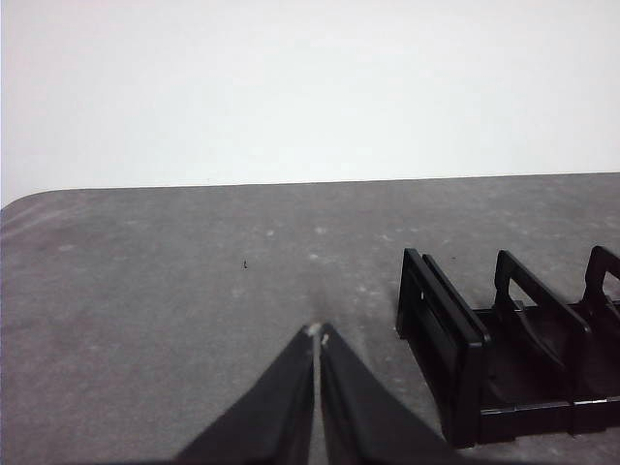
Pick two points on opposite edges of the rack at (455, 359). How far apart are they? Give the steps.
Actual size ≈ 13.4 cm
Opposite edges: (507, 251), (509, 439)
Size in the image = sqrt((509 - 507)^2 + (439 - 251)^2) = 188 px
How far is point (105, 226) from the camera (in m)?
0.582
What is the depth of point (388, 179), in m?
0.765
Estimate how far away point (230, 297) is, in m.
0.424
